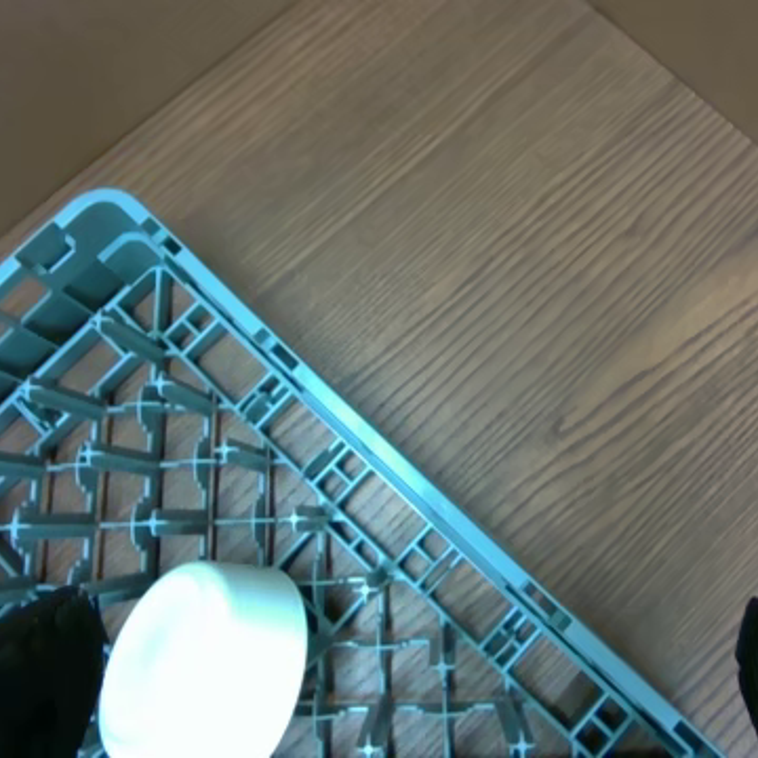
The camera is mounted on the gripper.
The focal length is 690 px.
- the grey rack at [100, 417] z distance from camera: 45 centimeters
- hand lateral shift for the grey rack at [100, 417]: left 21 centimeters
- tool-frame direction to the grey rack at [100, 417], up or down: down
